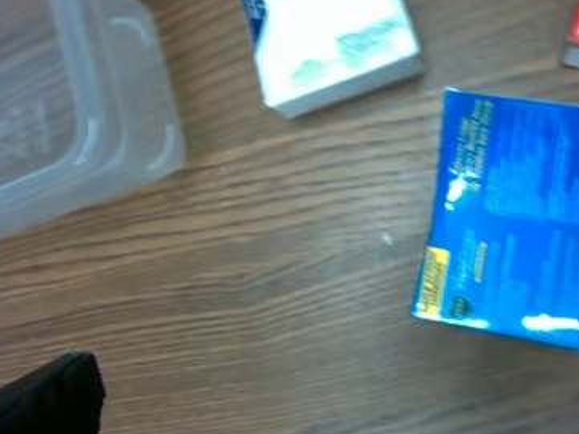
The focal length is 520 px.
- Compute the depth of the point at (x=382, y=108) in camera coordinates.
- approx. 281 millimeters
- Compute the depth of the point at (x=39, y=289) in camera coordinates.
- approx. 350 millimeters
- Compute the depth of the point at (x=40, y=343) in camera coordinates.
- approx. 349 millimeters
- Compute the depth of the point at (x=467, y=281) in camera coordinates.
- approx. 235 millimeters
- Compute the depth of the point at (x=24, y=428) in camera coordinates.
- approx. 80 millimeters
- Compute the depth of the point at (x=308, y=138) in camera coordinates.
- approx. 294 millimeters
